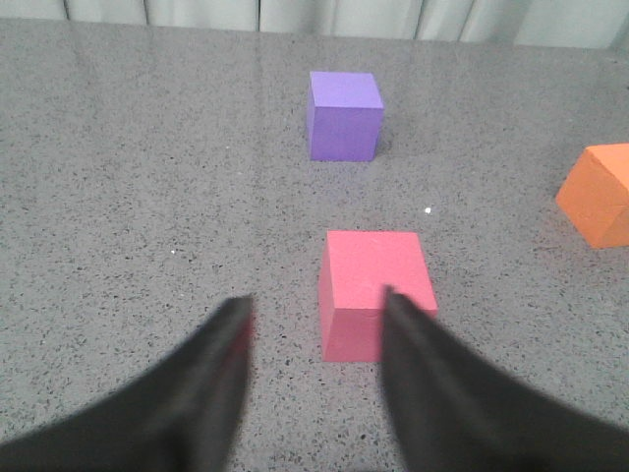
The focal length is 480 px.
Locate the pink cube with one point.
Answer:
(374, 292)

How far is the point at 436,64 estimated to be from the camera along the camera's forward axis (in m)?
0.616

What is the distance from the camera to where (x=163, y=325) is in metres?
0.322

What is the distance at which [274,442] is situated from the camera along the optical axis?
0.903 feet

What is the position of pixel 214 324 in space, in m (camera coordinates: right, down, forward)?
(-0.020, 0.022, 0.097)

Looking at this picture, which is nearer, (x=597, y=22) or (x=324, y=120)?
(x=324, y=120)

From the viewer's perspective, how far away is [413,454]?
9.3 cm

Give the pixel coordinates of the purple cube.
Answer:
(344, 116)

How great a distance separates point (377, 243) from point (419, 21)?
45.2 cm

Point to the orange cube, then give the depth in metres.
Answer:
(601,193), 0.386 metres

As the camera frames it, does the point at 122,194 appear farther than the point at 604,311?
Yes

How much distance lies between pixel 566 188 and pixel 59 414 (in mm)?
417

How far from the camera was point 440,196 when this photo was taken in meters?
0.437

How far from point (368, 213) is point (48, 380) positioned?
259mm

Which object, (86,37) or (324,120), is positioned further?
(86,37)

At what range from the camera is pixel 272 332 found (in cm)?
32.4

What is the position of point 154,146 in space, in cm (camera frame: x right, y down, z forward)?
(-15.1, -6.4, 45.5)

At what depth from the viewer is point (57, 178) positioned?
41.3 cm

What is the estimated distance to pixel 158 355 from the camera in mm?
307

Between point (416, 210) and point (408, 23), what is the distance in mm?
341
